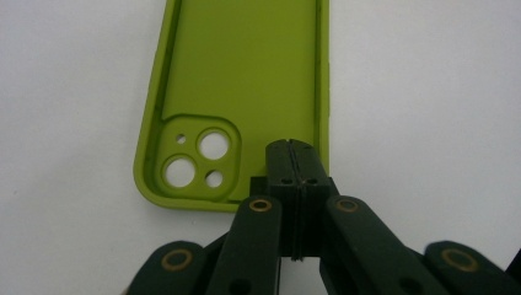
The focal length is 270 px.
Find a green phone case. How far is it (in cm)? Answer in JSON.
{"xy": [240, 89], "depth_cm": 12.5}
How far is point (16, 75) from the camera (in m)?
0.118
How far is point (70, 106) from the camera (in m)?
0.117
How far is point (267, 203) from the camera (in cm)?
6.9
